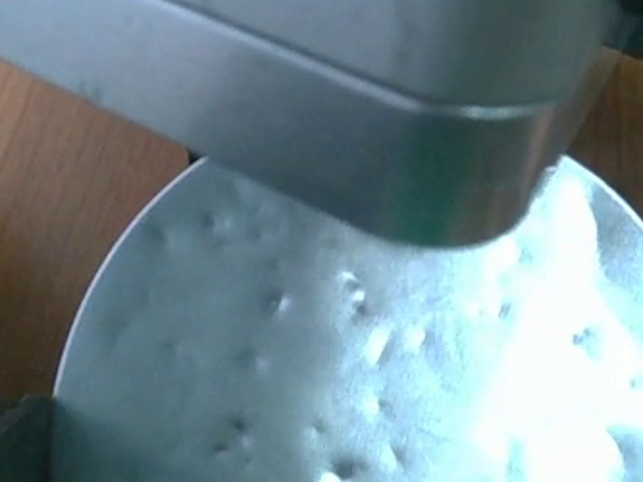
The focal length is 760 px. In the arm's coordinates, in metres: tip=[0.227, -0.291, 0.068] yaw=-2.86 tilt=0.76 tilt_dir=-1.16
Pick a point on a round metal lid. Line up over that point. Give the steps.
Round metal lid: at (332, 430)
Where the gripper would land: (387, 447)
Offset right in the image ≈ -0.006 m
Offset up in the image ≈ 0.002 m
Image right, in the arm's axes = (cos(yaw), sin(yaw)) = (cos(-2.86), sin(-2.86)) = (-0.961, -0.278)
Image up, in the arm's axes = (-sin(yaw), cos(yaw)) = (0.278, -0.961)
Move = offset right · image right + offset up · image up = -0.006 · (-0.961, -0.278) + 0.002 · (0.278, -0.961) = (0.006, 0.000) m
Goal = tip + move = (0.227, -0.291) + (0.006, 0.000) = (0.233, -0.291) m
Length of the move = √(0.006² + 0.000²) = 0.006 m
Lined up already (within 0.02 m)? 0.006 < 0.02, so yes
